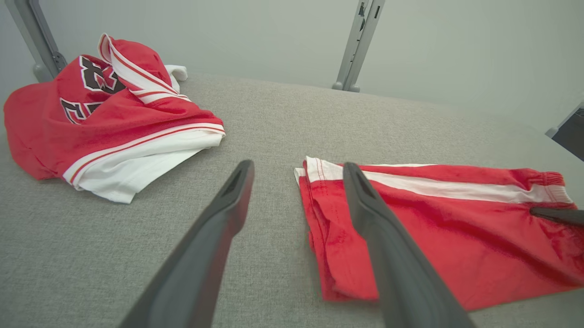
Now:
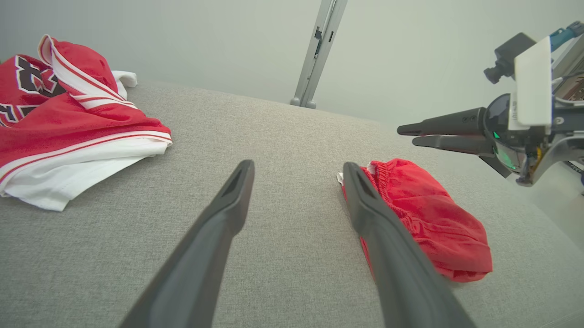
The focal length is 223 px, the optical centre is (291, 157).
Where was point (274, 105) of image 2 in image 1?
[320, 90]
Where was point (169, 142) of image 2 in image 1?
[222, 133]
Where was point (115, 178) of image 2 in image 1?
[175, 171]
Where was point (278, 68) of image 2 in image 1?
[320, 52]
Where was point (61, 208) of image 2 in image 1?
[128, 201]
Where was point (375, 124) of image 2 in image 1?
[432, 107]
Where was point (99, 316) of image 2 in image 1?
hidden
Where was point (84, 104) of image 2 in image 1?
[142, 98]
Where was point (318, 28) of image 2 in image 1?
[363, 4]
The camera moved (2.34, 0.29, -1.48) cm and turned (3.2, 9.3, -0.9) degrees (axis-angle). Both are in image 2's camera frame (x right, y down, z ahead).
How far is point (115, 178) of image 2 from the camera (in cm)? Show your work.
Match in image 1: (175, 171)
Lens distortion: small
Corrected for the turn = (175, 171) rotated by (-3.2, -9.3, 0.9) degrees = (123, 183)
Parallax in x = 123 - 115 = 8 px, too small to triangulate
Estimated depth ~ 23.4 cm
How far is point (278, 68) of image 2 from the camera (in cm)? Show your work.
Match in image 1: (320, 52)
Lens distortion: small
Corrected for the turn = (320, 52) rotated by (-3.2, -9.3, 0.9) degrees = (285, 68)
Parallax in x = 285 - 278 = 7 px, too small to triangulate
Estimated depth ~ 80.2 cm
